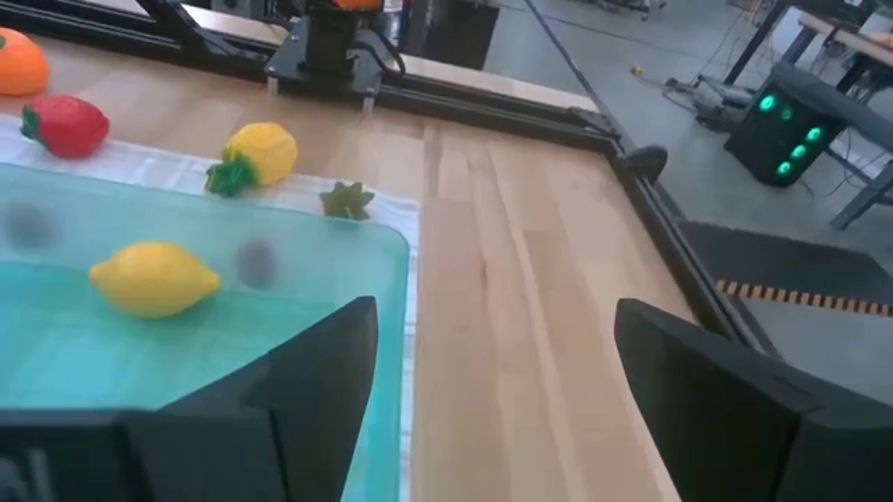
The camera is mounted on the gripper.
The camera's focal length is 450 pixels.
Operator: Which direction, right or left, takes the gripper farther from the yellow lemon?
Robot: right
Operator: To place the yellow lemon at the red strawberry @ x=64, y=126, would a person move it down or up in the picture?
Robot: up
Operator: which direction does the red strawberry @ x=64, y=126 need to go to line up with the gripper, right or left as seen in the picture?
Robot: right
